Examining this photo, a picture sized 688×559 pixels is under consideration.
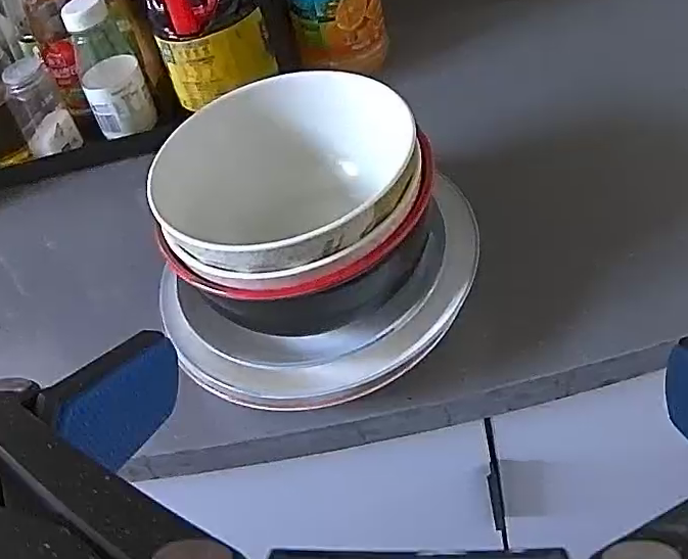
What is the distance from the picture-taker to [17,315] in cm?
57.9

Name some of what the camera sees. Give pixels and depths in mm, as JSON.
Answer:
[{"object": "red-rimmed black bowl", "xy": [317, 299], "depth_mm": 402}, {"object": "white bowl", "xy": [286, 159], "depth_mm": 480}]

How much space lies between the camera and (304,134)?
47.1 centimetres

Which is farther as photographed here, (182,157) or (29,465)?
(182,157)

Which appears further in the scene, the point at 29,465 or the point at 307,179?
the point at 307,179

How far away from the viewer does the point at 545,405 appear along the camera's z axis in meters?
0.478

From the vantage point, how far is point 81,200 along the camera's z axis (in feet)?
2.128

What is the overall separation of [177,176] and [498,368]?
0.736 feet

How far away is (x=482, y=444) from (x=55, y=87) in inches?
18.90

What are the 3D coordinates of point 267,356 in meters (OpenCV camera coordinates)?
(-0.045, 0.045, 0.439)

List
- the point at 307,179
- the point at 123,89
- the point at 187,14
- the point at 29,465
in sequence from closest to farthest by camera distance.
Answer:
the point at 29,465 → the point at 307,179 → the point at 187,14 → the point at 123,89

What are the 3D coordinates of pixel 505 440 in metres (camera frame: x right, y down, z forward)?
(0.110, 0.115, 0.510)

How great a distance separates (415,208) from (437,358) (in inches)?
4.46

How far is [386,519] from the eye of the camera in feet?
1.921

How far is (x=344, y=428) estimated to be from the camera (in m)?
0.462

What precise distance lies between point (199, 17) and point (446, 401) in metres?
0.351

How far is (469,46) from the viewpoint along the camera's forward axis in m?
0.651

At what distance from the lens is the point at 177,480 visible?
497 millimetres
